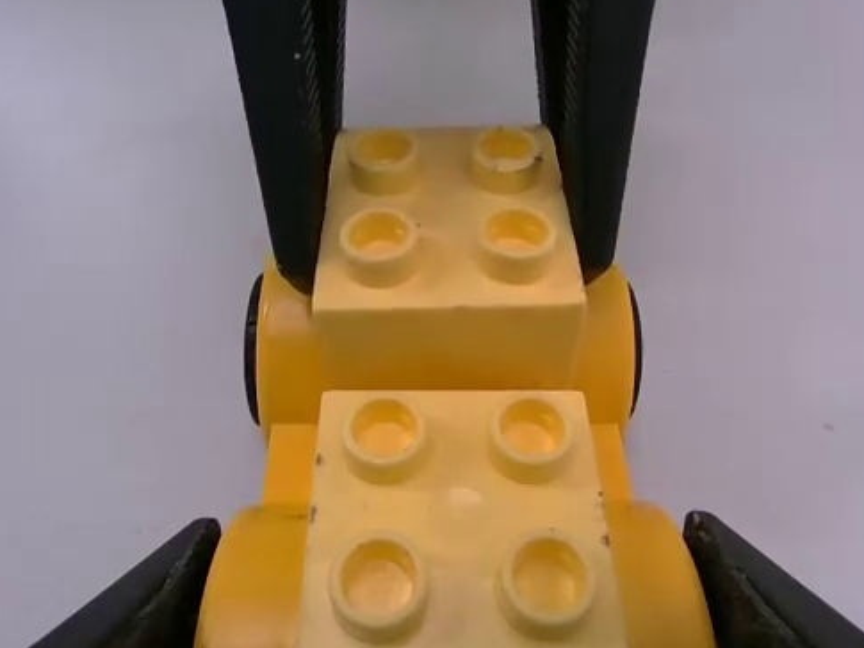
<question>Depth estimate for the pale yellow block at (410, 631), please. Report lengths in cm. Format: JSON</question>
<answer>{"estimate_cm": 6.8}</answer>
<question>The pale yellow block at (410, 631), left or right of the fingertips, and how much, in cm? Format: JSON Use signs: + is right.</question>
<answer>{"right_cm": -0.5}</answer>
